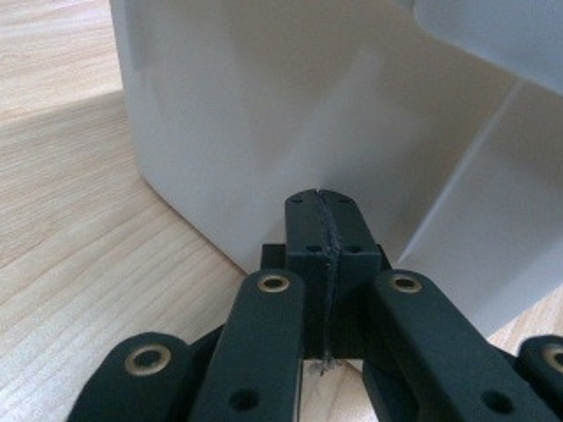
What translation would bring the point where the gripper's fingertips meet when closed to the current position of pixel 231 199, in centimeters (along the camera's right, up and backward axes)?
(-2.8, 1.2, -2.8)

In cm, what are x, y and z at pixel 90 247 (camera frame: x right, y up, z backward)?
(-7.9, -1.5, -15.8)

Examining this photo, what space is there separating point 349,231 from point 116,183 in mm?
140

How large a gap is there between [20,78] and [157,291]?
0.178 meters

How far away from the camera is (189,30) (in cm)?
10.3

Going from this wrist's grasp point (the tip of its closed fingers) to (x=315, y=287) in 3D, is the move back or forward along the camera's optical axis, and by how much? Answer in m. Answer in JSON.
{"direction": "back", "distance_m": 0.035}

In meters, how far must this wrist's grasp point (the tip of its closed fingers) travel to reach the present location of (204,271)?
0.064

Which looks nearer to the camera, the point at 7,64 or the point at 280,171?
the point at 280,171

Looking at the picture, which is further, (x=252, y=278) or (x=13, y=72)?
(x=13, y=72)

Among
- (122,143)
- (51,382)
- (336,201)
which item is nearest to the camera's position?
(336,201)

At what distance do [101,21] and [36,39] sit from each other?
2.21 inches

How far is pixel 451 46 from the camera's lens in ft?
0.217

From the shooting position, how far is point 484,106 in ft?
0.222

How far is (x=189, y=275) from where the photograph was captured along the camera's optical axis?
15.7 cm

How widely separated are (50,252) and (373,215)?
13.1 centimetres

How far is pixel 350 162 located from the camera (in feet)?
0.299

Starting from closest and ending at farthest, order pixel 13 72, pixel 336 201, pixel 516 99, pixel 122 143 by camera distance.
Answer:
pixel 516 99 < pixel 336 201 < pixel 122 143 < pixel 13 72

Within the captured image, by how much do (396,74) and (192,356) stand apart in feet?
0.208

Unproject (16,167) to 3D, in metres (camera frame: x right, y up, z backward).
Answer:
(-0.126, 0.021, -0.180)

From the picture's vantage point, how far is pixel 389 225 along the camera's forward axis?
0.303 feet

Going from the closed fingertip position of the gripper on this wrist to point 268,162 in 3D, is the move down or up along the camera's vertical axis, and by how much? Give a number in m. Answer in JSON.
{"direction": "up", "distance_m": 0.022}

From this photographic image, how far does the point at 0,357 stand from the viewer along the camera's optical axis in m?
0.123

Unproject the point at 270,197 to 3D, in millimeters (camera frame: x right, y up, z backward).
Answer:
(-4, 4, -121)

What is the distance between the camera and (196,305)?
148 mm

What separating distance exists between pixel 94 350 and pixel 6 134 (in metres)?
0.133

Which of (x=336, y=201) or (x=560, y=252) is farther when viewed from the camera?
(x=336, y=201)

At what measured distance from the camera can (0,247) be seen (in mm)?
151
